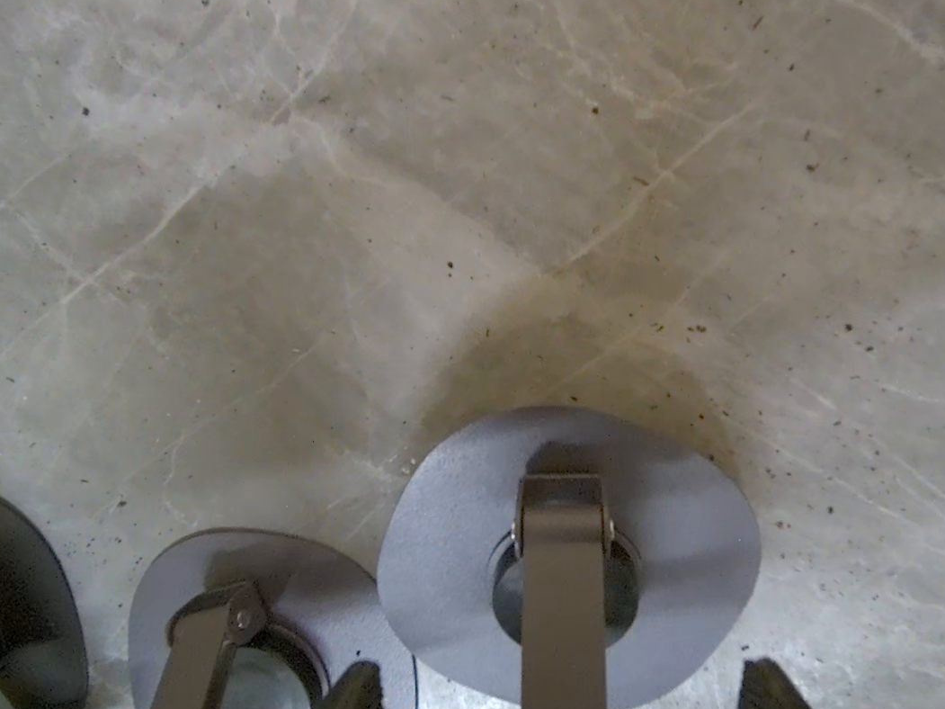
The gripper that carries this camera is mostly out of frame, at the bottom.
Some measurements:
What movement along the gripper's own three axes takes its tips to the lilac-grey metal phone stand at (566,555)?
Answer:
right: 0.2 cm, up: 0.6 cm and forward: 2.3 cm
